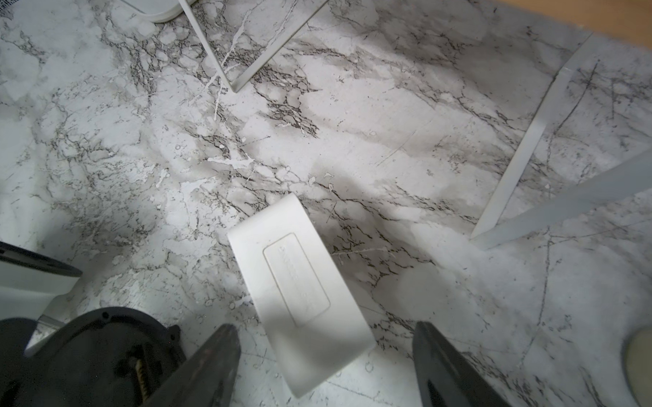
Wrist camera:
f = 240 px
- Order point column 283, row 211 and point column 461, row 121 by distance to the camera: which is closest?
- Point column 283, row 211.
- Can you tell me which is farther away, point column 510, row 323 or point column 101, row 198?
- Point column 101, row 198.
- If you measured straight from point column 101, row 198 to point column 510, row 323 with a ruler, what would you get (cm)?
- 37.5 cm.
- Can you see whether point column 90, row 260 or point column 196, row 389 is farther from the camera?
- Point column 90, row 260.
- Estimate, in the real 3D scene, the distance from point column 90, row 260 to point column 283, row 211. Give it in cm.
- 22.1 cm.
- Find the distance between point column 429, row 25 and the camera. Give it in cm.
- 28.7 cm.
